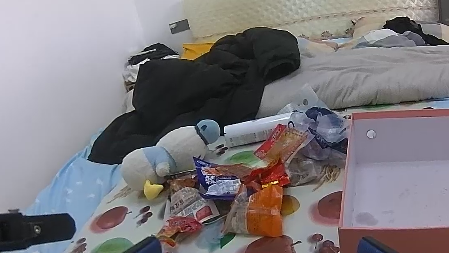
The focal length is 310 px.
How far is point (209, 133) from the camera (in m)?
0.732
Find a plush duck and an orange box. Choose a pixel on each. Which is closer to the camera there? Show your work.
Plush duck: pixel (144, 169), depth ≈ 64.0 cm
Orange box: pixel (443, 184), depth ≈ 49.5 cm
Compare the depths: 49.5 < 64.0
Closer: orange box
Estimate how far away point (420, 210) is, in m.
0.456
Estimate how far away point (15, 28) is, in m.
1.029
